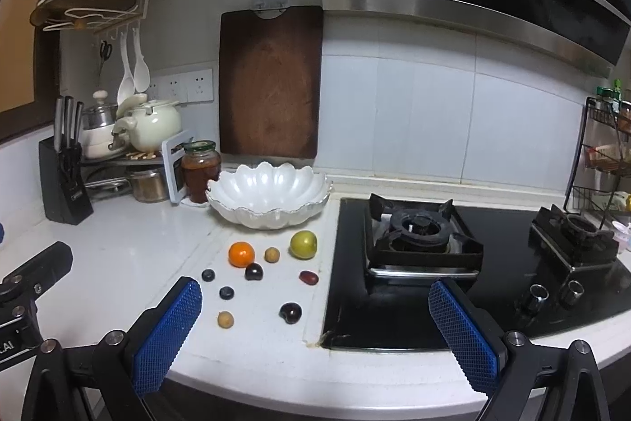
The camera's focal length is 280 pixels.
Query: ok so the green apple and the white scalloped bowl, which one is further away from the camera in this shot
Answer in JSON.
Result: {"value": "white scalloped bowl"}
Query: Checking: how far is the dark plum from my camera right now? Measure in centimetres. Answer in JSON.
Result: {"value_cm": 41.6}
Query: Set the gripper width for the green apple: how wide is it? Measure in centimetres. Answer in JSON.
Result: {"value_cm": 4.7}
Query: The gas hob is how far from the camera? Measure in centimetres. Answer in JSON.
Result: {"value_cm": 45.6}
